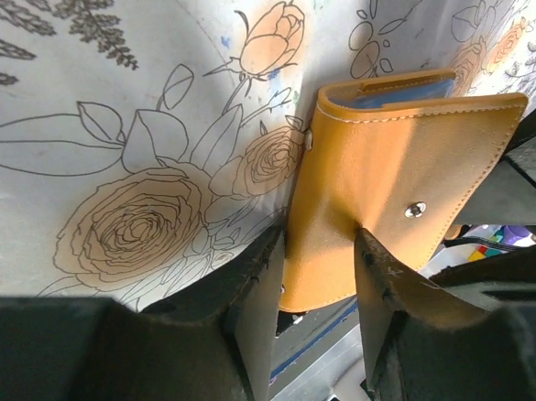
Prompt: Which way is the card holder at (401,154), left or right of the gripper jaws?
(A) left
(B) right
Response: B

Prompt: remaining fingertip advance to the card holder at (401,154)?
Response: 0.3 inches

